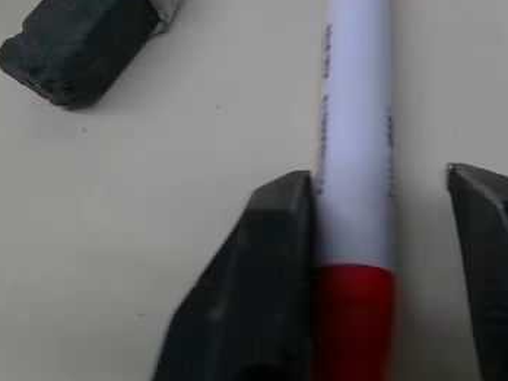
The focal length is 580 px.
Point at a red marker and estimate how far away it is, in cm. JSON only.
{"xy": [355, 69], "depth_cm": 11.5}
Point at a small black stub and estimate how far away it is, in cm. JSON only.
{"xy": [86, 32], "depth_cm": 11.7}
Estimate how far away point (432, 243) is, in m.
0.110
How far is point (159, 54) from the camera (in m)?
0.135
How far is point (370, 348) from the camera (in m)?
0.084
